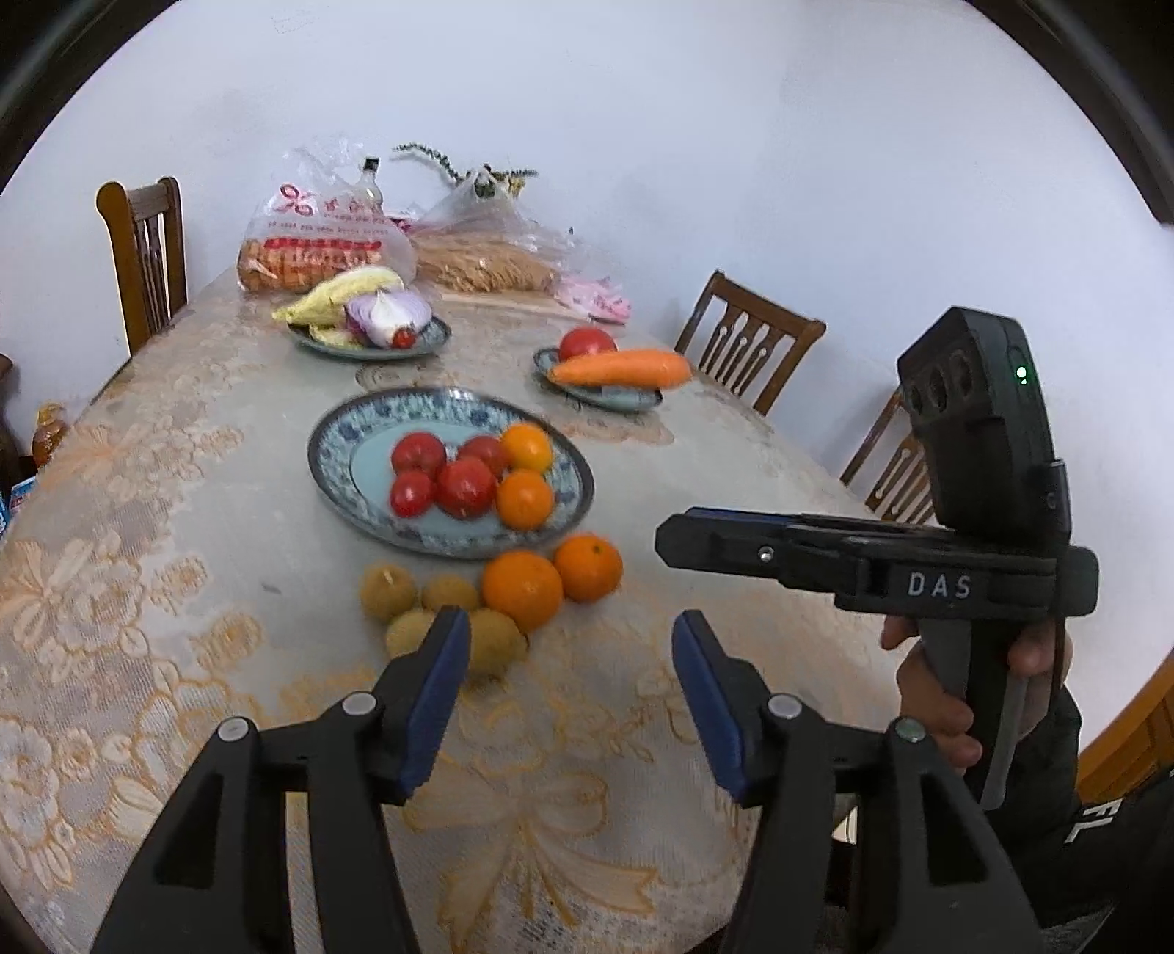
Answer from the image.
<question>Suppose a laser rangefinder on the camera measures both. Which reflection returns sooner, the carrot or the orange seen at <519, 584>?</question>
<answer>The orange.</answer>
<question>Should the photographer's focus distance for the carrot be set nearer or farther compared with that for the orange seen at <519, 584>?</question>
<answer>Farther.</answer>
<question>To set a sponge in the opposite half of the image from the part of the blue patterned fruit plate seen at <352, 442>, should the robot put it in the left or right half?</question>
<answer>Right.</answer>
